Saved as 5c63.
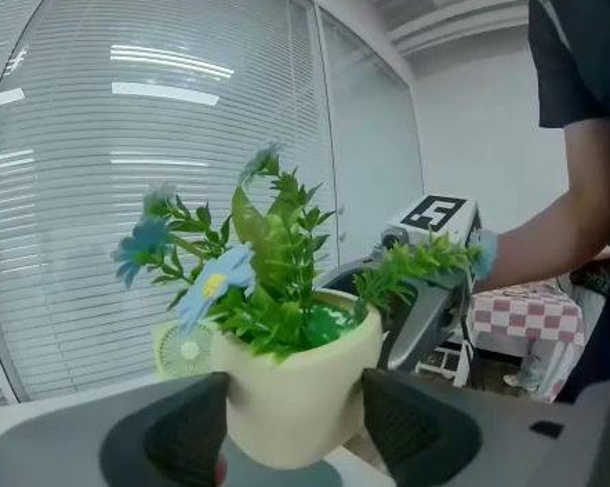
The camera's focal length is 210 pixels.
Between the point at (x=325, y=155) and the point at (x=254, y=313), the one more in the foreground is the point at (x=254, y=313).
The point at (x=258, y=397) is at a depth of 7.0 cm.
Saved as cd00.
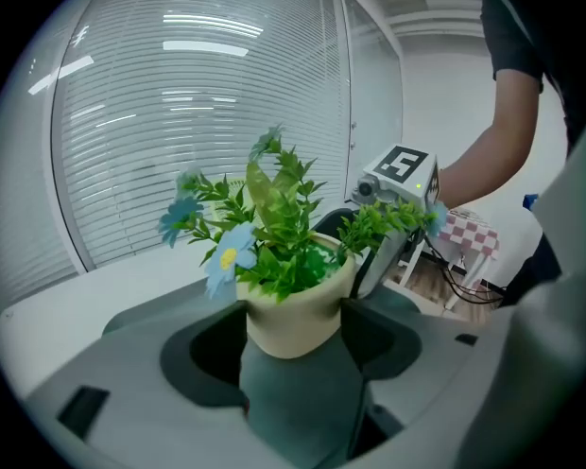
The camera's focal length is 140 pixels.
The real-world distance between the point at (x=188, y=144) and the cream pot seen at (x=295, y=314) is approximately 37.3 cm.
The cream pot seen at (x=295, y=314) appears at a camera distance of 8.0 cm.
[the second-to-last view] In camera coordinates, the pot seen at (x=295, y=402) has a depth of 6.8 cm.
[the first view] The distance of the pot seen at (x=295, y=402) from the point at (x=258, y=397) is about 1.6 cm.
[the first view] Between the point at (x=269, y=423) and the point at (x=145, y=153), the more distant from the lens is the point at (x=145, y=153).
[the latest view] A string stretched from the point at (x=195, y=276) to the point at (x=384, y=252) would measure 30.0 cm.
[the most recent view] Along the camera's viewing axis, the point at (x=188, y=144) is 24.0 cm out.
